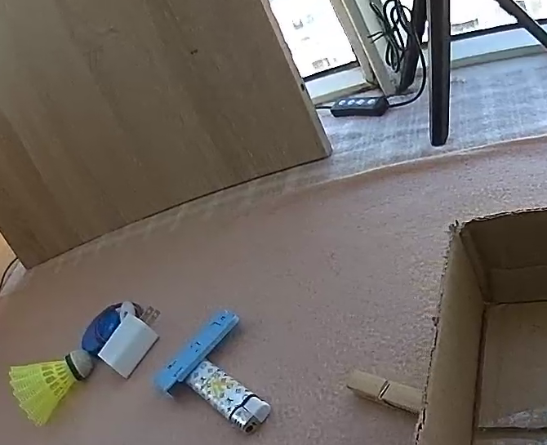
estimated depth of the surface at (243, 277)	41.3 cm.
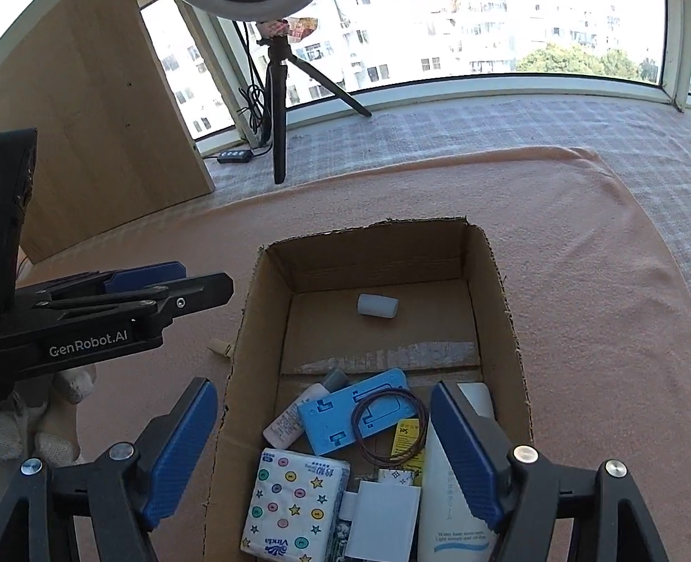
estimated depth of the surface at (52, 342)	9.0 cm.
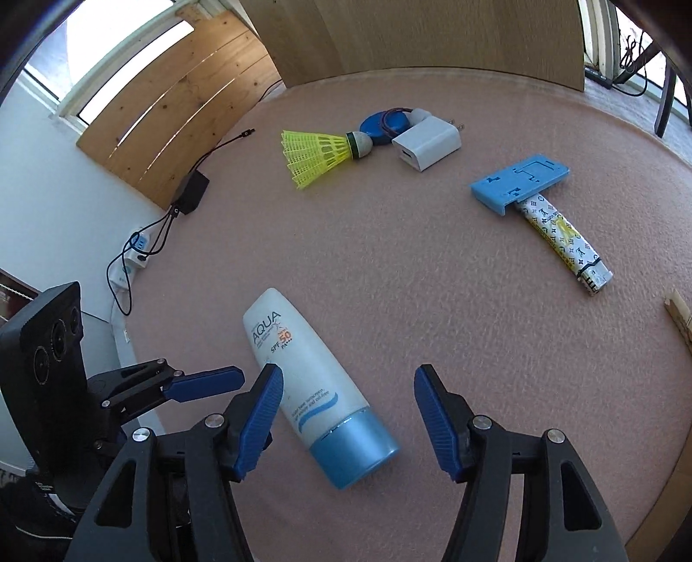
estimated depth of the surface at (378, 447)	12.0 cm.
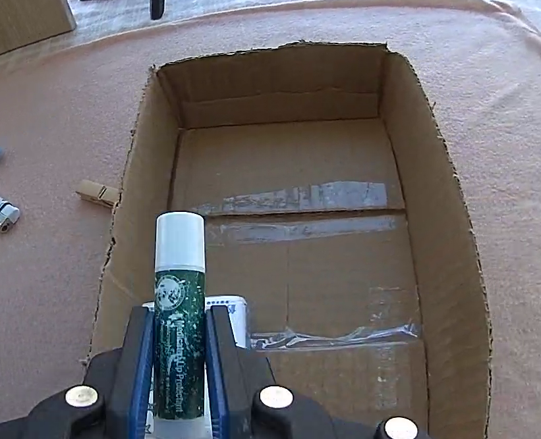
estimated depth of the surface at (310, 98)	27.7 cm.
